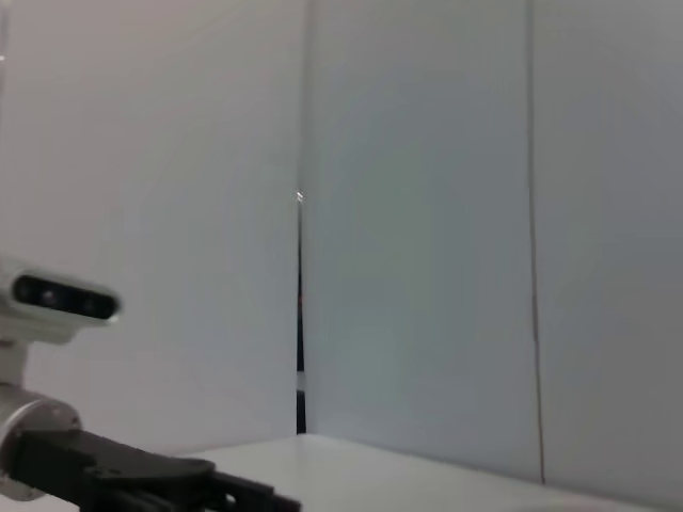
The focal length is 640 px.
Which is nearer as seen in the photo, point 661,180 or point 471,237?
point 661,180

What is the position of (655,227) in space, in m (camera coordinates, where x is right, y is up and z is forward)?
(0.273, 0.026, 0.581)

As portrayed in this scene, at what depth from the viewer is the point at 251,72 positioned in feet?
3.084

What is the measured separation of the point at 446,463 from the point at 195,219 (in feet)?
1.486

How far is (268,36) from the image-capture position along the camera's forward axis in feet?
3.150

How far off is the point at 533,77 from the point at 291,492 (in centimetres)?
49.9

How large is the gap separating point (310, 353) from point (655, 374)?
0.512 meters

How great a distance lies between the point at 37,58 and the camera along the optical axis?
771mm

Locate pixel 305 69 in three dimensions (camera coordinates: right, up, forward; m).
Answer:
(-0.066, 0.287, 0.993)

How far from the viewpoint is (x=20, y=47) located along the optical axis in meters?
0.761

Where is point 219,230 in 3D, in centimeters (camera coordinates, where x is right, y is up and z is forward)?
(-18.0, 3.7, 90.1)

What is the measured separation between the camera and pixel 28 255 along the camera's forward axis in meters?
0.759

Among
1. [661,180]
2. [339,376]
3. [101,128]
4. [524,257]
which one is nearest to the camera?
[661,180]

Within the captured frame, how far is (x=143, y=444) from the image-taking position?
2.716 feet

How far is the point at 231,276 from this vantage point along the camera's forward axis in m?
0.909

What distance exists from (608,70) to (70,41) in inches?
24.23

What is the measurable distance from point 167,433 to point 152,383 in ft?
0.228

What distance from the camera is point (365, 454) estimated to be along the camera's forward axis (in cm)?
82.2

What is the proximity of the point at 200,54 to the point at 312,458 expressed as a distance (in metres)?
0.559

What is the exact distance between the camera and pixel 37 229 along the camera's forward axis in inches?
30.16

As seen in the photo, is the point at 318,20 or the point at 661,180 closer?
the point at 661,180

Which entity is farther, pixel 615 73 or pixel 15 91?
pixel 15 91

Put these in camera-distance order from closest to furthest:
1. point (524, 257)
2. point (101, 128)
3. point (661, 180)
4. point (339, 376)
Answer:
1. point (661, 180)
2. point (524, 257)
3. point (101, 128)
4. point (339, 376)
